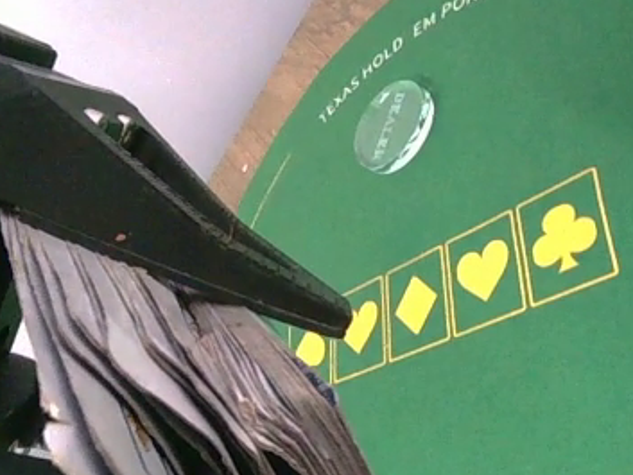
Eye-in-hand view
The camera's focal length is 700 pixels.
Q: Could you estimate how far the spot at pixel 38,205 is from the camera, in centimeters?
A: 11.3 centimeters.
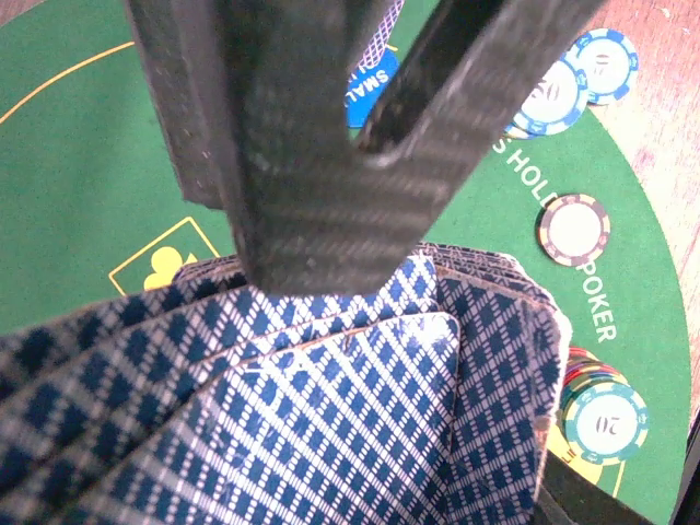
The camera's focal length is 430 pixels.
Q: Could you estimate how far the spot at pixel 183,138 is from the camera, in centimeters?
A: 6.6 centimeters.
